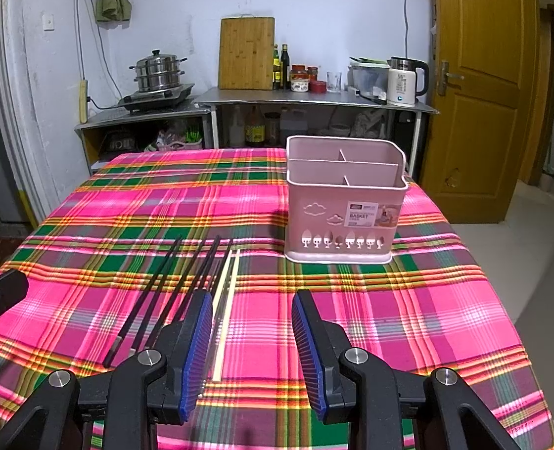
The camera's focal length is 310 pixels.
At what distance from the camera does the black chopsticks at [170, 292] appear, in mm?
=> 348 mm, roughly.
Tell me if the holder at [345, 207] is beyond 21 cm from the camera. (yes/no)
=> Yes
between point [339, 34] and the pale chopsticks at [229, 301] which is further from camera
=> Point [339, 34] is further.
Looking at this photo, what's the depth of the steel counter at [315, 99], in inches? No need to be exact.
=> Estimated at 54 in.
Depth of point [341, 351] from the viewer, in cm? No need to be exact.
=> Looks like 8 cm.
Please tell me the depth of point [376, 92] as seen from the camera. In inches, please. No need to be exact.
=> I'd say 58 in.
